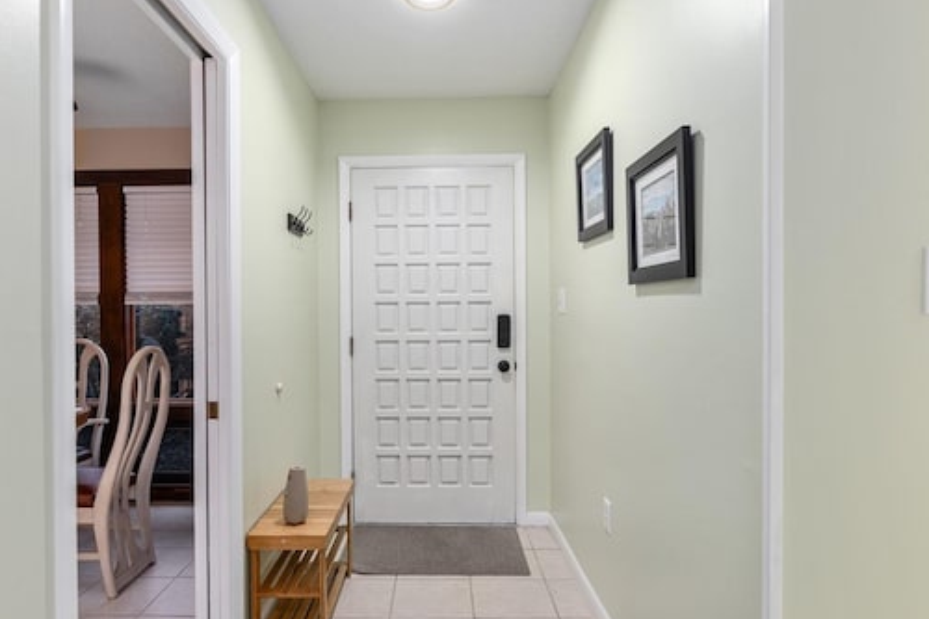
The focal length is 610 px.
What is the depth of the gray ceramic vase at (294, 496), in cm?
224.0
